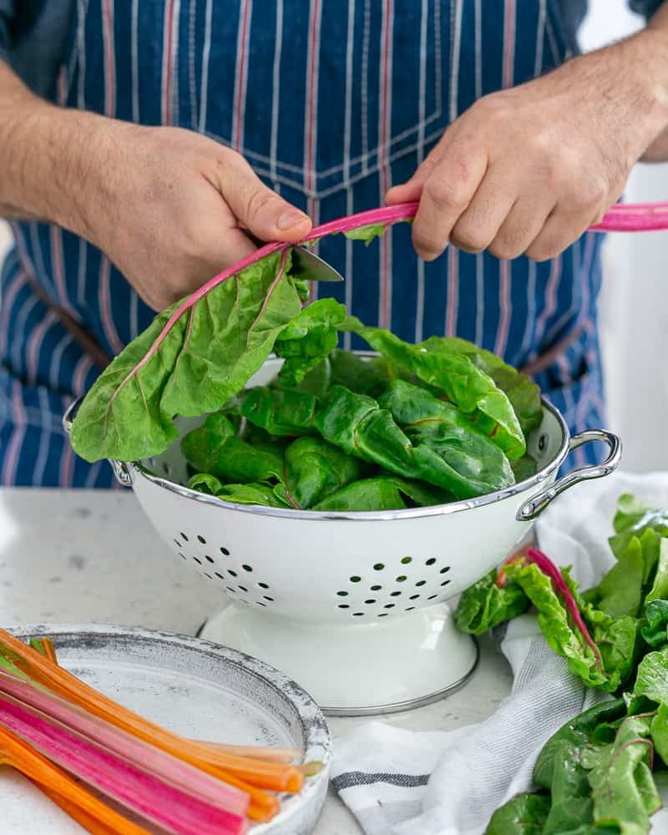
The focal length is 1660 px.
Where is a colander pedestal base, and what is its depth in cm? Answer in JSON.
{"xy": [356, 655], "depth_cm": 86.1}
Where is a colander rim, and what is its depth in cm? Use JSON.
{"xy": [371, 515], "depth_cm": 78.4}
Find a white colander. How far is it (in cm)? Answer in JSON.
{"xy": [353, 572], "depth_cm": 80.6}
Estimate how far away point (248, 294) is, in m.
0.862
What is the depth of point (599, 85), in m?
0.993
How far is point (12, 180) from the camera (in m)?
1.060
